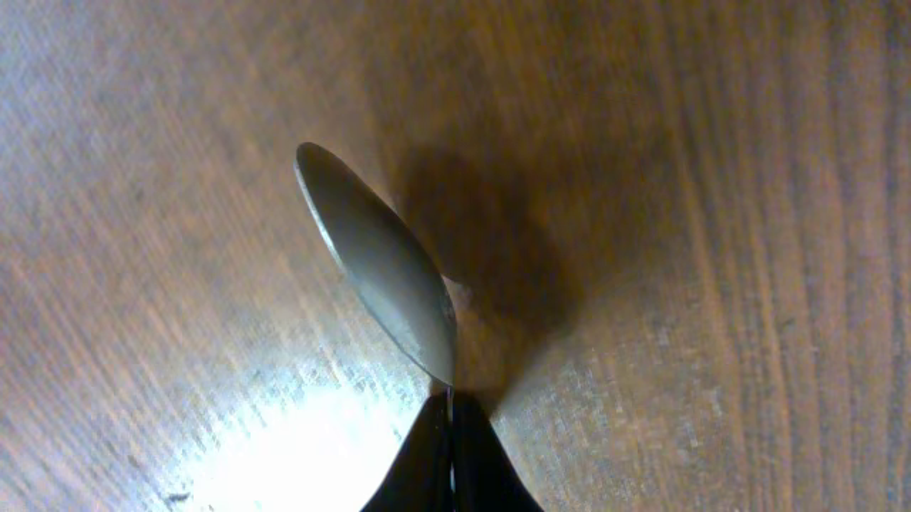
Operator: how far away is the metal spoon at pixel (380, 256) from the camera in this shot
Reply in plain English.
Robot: From the viewpoint of this photo, the metal spoon at pixel (380, 256) is 70 mm away.
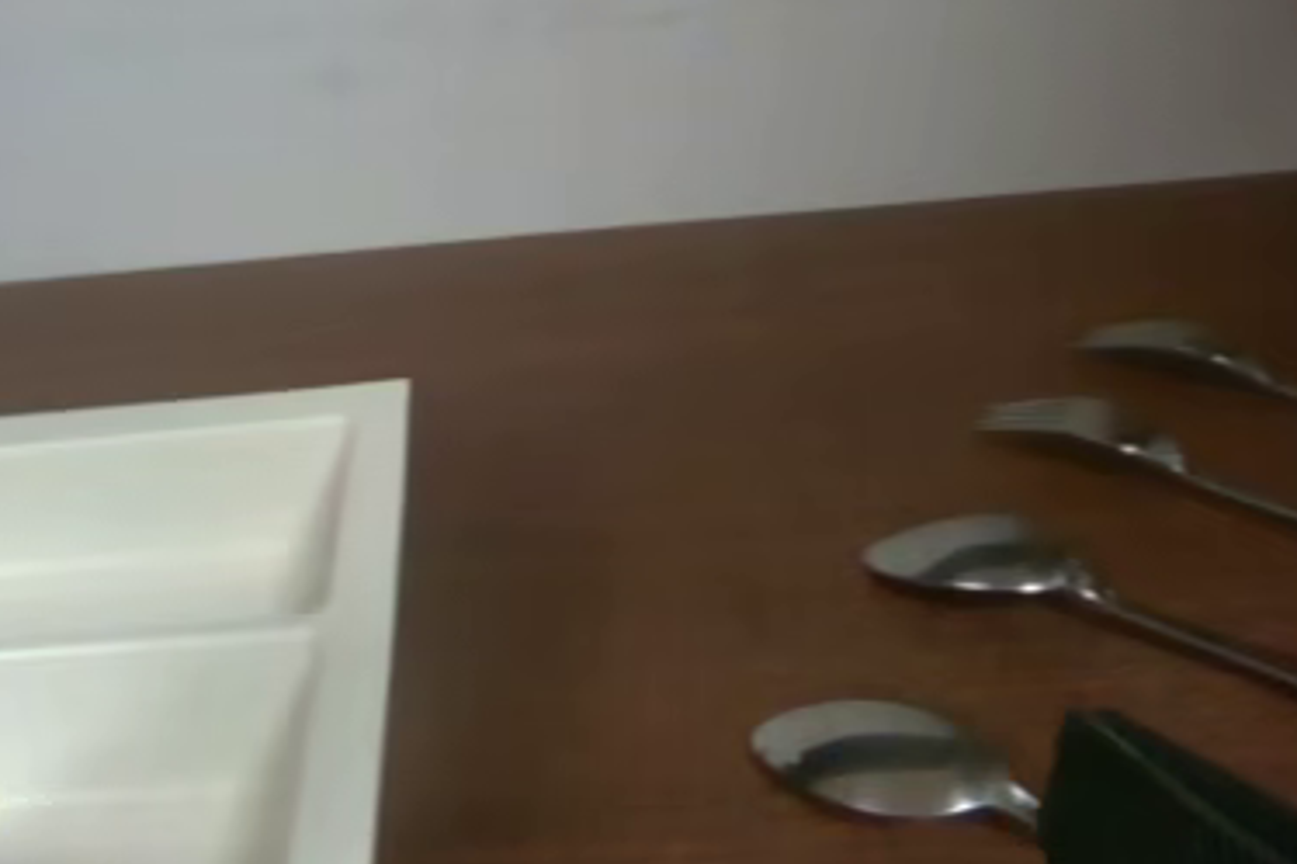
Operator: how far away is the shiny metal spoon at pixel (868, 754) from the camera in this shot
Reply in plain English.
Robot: From the viewpoint of this photo, the shiny metal spoon at pixel (868, 754) is 298 mm away.
